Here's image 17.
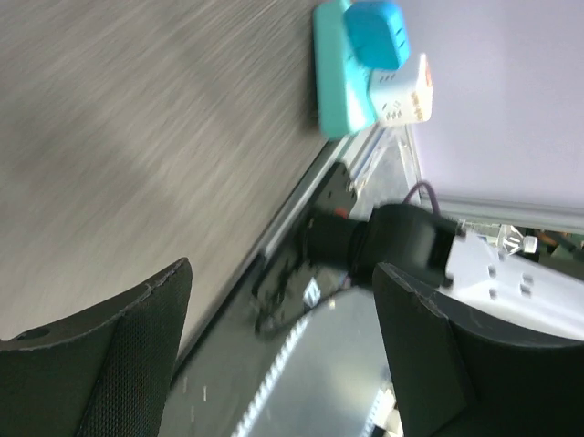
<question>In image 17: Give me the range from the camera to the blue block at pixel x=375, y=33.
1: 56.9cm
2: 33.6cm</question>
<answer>2</answer>
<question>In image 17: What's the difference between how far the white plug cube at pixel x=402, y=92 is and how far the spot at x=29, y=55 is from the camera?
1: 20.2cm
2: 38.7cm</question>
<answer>1</answer>
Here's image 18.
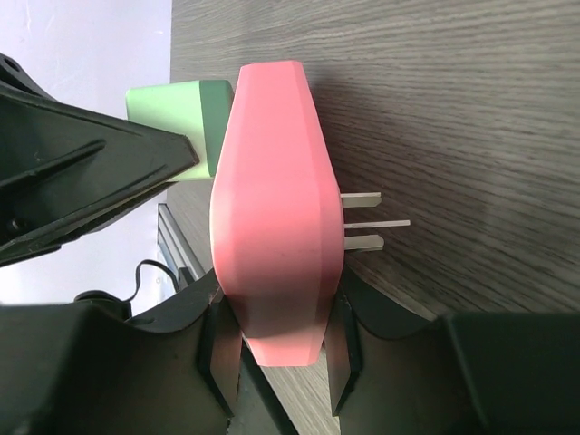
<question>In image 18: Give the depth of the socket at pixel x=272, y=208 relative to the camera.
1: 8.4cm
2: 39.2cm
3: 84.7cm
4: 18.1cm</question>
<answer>1</answer>
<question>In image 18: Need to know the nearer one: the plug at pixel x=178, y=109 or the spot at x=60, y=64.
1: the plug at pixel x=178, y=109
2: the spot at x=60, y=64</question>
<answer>1</answer>
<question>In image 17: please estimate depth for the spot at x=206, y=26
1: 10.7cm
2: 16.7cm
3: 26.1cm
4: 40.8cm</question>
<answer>3</answer>
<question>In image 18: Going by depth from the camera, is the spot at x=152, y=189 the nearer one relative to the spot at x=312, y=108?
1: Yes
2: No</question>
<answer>2</answer>
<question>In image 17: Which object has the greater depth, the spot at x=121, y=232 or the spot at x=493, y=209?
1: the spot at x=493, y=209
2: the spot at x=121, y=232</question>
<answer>1</answer>
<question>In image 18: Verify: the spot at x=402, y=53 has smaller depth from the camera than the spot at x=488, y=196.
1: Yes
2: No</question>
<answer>2</answer>
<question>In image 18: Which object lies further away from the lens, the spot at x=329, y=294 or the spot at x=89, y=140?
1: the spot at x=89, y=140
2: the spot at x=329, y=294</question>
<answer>1</answer>
